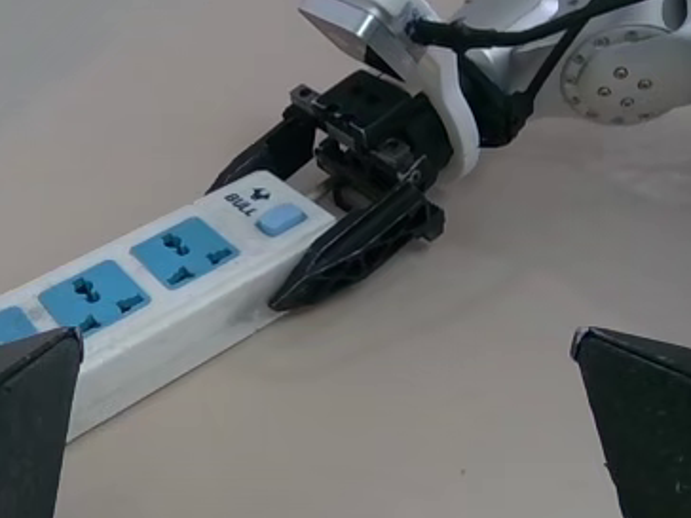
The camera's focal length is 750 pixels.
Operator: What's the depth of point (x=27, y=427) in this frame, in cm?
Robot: 7.7
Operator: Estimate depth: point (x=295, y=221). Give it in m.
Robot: 0.314
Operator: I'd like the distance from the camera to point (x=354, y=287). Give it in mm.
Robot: 327
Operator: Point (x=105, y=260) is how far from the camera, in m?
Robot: 0.297
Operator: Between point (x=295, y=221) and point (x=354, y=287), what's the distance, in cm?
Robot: 4.0
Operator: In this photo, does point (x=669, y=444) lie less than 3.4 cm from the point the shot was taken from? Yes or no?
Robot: no
